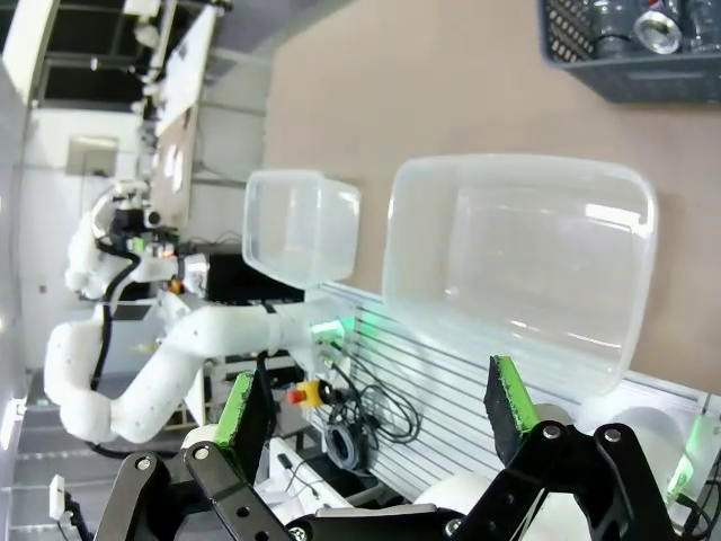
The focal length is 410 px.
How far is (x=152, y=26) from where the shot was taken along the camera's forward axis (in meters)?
2.55

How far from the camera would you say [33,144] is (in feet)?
10.82

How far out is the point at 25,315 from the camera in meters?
3.63

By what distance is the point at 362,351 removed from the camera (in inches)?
38.56

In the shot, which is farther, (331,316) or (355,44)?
(331,316)

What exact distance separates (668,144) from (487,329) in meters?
0.33

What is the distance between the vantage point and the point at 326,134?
2.719ft

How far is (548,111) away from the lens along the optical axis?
0.43 metres

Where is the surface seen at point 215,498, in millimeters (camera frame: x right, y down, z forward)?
(-34, 51, 81)

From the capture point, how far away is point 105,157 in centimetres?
388.8

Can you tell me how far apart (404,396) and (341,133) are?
570 millimetres

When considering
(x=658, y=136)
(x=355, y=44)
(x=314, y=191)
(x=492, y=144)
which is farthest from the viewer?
(x=314, y=191)

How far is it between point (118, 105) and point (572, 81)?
4.91m

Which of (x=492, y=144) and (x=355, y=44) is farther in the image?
(x=355, y=44)

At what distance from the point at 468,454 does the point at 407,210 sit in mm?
496

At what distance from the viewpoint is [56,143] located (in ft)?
11.41

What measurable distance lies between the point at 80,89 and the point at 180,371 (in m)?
4.55

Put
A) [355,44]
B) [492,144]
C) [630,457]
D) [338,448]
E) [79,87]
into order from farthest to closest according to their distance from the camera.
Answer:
[79,87] → [338,448] → [355,44] → [492,144] → [630,457]

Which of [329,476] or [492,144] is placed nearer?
[492,144]

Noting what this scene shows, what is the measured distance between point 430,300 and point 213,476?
1.731 ft

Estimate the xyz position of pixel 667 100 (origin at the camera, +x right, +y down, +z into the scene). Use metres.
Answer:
(0.323, -0.188, 0.312)

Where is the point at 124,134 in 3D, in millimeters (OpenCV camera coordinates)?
(-2729, -1659, 3938)

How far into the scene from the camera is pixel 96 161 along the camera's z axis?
384.2 cm
